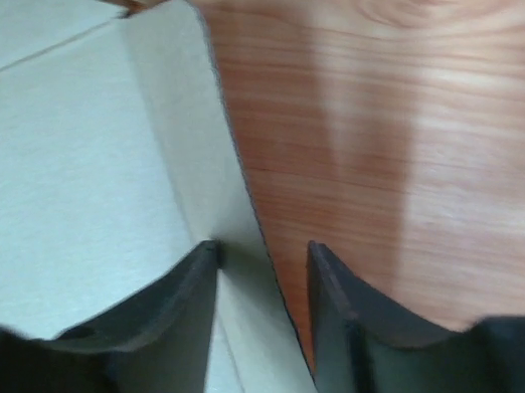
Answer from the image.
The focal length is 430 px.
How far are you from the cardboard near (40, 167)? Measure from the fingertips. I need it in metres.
0.104 metres.
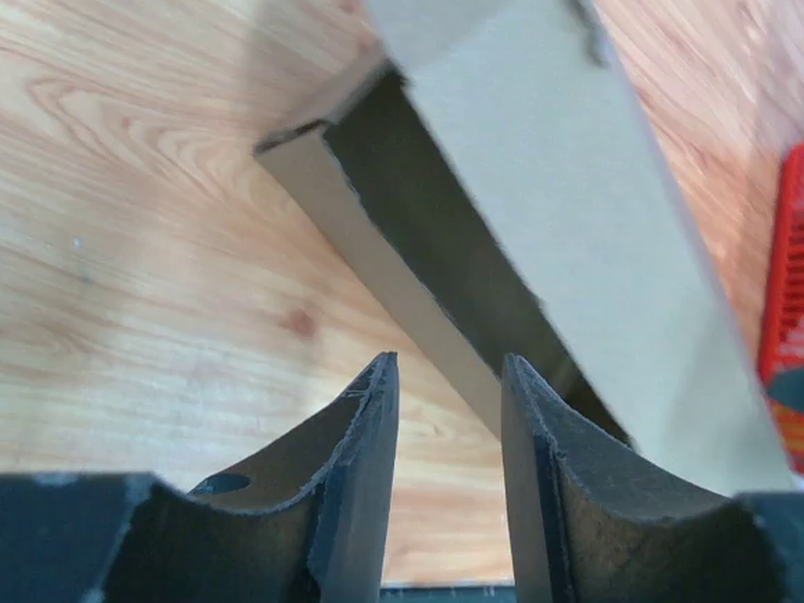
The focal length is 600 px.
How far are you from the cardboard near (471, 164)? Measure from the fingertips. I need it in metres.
0.053 metres.
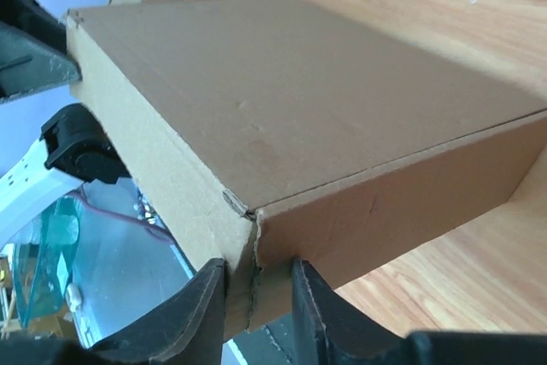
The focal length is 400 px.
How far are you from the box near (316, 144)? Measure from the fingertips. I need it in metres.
0.054 metres.
